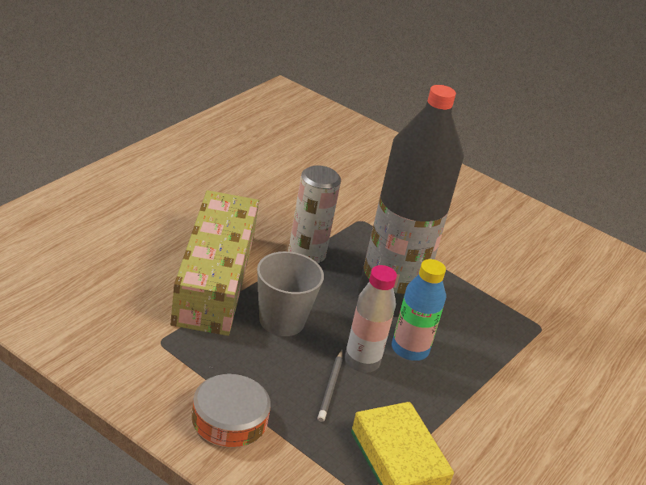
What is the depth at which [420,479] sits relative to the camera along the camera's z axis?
3.377 ft

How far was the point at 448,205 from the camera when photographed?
1.21 metres

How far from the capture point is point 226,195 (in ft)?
4.38

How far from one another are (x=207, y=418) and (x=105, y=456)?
4.067ft

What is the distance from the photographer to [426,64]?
411.9cm

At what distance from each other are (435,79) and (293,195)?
8.686 ft

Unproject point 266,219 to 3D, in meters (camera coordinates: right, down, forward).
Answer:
(-0.081, -0.033, 1.422)

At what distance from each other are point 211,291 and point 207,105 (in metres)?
2.45

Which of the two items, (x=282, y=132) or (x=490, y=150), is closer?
(x=282, y=132)

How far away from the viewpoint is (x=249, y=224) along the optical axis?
128.9 centimetres

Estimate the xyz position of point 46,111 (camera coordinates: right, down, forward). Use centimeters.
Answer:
(-94.1, -44.6, 333.7)

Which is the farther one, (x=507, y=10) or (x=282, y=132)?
(x=507, y=10)

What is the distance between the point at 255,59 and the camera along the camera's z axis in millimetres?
3902

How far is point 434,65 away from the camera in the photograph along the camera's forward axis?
13.512 ft

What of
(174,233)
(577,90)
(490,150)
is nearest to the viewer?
(174,233)

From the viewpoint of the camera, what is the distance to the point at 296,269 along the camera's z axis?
1241mm

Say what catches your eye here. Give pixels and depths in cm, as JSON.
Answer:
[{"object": "pencil", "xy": [330, 387], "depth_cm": 115.4}, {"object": "can", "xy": [315, 212], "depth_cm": 129.2}]

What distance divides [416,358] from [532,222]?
409 millimetres
